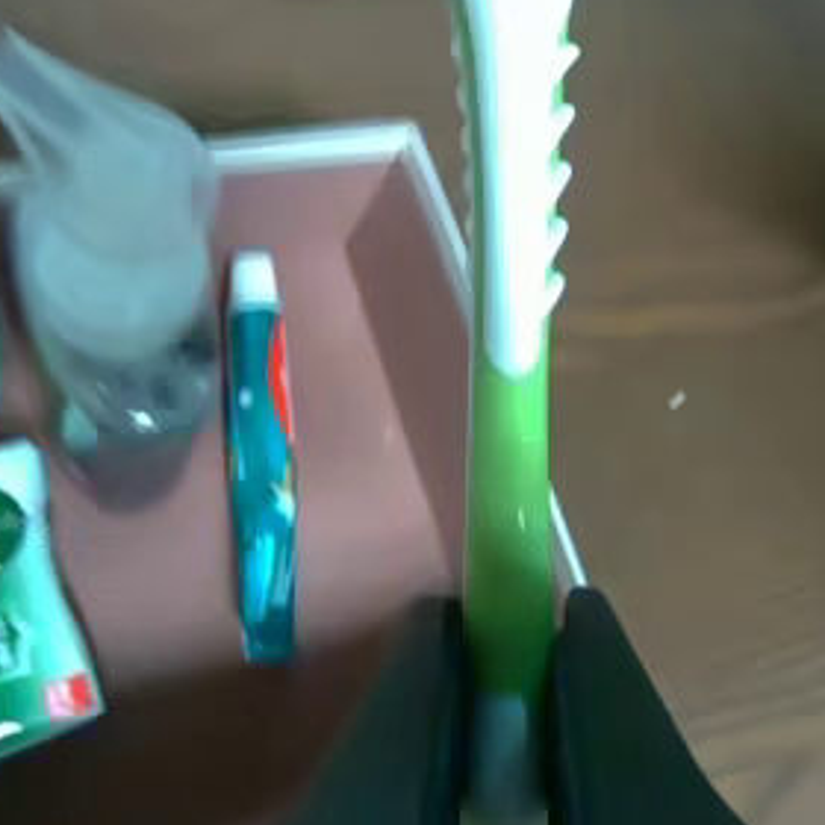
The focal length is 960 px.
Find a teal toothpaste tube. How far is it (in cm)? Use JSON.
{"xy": [260, 464], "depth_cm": 32.9}
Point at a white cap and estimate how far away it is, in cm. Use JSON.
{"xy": [254, 275], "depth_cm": 36.1}
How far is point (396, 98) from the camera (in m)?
0.440
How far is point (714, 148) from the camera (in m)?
0.505
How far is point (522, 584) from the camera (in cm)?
8.9
